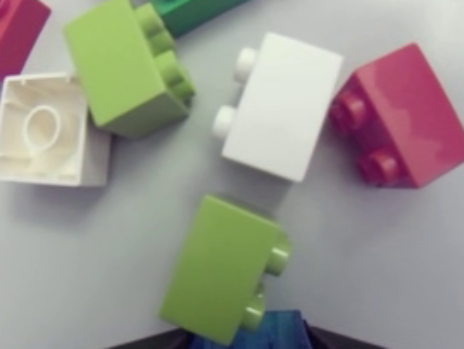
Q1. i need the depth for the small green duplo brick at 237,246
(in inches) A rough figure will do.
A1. 3

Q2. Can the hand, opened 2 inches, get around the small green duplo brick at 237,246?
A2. Yes

